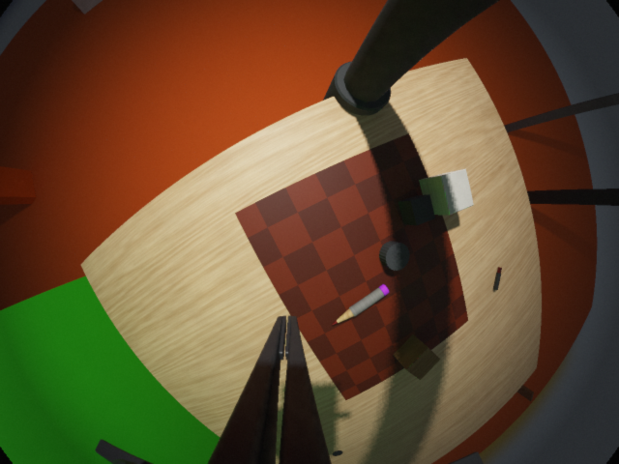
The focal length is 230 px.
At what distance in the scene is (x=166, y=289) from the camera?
0.294m

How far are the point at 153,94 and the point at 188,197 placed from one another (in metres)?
1.163

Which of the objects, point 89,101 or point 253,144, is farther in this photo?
point 89,101

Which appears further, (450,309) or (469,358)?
(469,358)

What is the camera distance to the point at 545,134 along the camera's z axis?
1.369 meters

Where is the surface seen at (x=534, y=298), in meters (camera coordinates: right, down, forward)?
(0.633, 0.186, 0.423)

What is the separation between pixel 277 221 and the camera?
0.308 meters

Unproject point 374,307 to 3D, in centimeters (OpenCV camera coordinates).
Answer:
(10.1, 11.7, 33.9)

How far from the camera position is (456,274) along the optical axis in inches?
14.13

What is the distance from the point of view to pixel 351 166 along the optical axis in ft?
1.036

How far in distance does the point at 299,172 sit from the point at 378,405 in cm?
45.8

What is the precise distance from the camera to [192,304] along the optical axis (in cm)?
30.1

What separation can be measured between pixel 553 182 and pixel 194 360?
299.5 centimetres

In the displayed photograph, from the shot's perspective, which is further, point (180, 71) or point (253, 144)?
point (180, 71)

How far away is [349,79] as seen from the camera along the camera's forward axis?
0.265 metres

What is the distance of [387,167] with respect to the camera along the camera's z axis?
323mm

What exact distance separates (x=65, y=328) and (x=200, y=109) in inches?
42.59
